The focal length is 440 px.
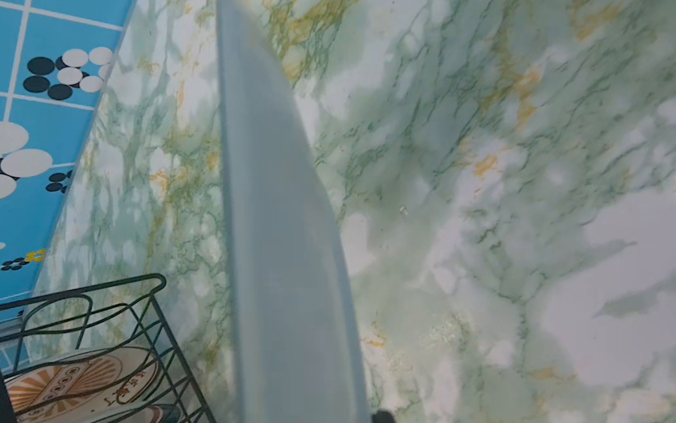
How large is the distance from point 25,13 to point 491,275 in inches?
18.43

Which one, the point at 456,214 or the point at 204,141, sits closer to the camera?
the point at 456,214

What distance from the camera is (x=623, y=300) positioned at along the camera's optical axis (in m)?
0.18

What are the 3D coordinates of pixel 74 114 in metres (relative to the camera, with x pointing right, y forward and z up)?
(-0.325, 0.538, 0.114)

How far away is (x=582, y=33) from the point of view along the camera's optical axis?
0.579 feet

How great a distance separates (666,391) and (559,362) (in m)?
0.04

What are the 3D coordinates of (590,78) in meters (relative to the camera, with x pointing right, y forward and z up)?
(0.103, 0.177, 0.051)

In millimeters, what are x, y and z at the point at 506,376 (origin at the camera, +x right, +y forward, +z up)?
(83, 219, -75)

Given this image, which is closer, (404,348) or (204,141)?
(404,348)

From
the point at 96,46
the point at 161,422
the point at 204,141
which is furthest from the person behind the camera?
the point at 96,46

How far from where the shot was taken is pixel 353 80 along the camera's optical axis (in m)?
0.25

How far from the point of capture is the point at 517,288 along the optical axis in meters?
0.21

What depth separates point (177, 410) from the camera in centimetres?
41.7

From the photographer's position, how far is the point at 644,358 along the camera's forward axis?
0.18 m

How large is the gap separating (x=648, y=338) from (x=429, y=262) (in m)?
0.10

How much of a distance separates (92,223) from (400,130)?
1.495 feet

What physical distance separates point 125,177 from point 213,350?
20.1cm

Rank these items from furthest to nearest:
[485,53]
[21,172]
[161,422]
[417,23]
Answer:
[21,172] > [161,422] > [417,23] > [485,53]

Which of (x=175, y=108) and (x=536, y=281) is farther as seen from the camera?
(x=175, y=108)

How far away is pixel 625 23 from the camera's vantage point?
167mm

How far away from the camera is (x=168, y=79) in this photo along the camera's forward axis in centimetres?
38.5

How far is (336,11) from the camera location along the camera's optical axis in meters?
0.26

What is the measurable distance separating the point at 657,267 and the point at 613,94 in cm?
6.6
